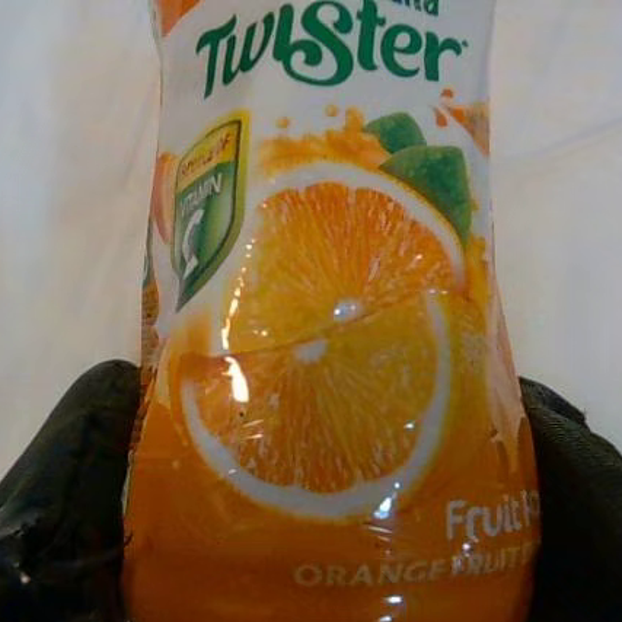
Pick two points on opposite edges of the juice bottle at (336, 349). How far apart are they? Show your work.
Physical span ≈ 4.3 cm
Endpoints: (143, 349), (509, 349)
Apparent span = 509 - 143 = 366 px
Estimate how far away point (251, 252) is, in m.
0.07
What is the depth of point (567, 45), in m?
0.12
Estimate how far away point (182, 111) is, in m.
0.08
